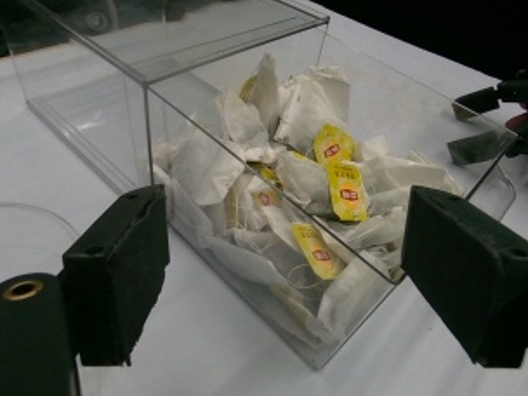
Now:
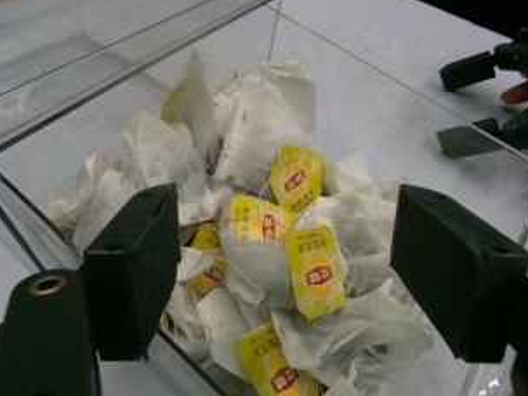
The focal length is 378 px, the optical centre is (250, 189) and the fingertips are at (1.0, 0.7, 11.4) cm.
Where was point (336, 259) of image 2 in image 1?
[361, 190]
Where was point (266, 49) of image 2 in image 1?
[314, 61]
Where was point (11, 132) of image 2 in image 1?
[167, 71]
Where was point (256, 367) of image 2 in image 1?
[302, 241]
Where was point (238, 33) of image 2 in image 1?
[295, 48]
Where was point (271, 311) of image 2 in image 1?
[314, 215]
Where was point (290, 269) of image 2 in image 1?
[329, 184]
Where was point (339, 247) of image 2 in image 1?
[364, 186]
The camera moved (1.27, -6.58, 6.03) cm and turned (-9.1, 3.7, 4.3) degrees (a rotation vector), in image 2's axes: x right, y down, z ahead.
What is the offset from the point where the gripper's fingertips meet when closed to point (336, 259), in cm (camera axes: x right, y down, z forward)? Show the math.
Same point in image 1: (361, 190)
Lens distortion: small
With the camera's turn undone = (361, 190) rotated by (9.1, -3.7, -4.3) degrees = (334, 123)
Shift in y = 123 - 259 = -136 px
Pixels from centre = 123 - 189 = -66 px
Depth = (focal length * move down - pixels from centre * move ahead) / shift = (378 * (-6.58) - (-66) * 6.03) / (-136) = (-2487.24 - (-397.98)) / (-136) = -2089.26 / (-136) = 15.4 cm
Right of the camera = (x - centre x) * depth / focal length = (336 - 250) * 15.4 / 378 = 3.5 cm
Down from the camera = (y - centre y) * depth / focal length = (259 - 189) * 15.4 / 378 = 2.9 cm
Offset = (right, down, depth) - fingertips = (3.5, 2.9, 15.4) - (1.0, 0.7, 11.4) = (2.5, 2.2, 4.0) cm
Would the fingertips close on that exact spot? no
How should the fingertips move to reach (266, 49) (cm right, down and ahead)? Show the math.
Same point in image 1: (314, 61)
Lens distortion: small
With the camera's turn undone = (314, 61) rotated by (9.1, -3.7, -4.3) degrees = (280, -13)
Shift in y = -13 - 49 = -62 px
Pixels from centre = -13 - 189 = -202 px
Depth = (focal length * move down - pixels from centre * move ahead) / shift = (378 * (-6.58) - (-202) * 6.03) / (-62) = (-2487.24 - (-1218.06)) / (-62) = -1269.18 / (-62) = 20.5 cm
Right of the camera = (x - centre x) * depth / focal length = (266 - 250) * 20.5 / 378 = 0.9 cm
Down from the camera = (y - centre y) * depth / focal length = (49 - 189) * 20.5 / 378 = -7.6 cm
Offset = (right, down, depth) - fingertips = (0.9, -7.6, 20.5) - (1.0, 0.7, 11.4) = (-0.1, -8.3, 9.1) cm
Would the fingertips close on that exact spot? no
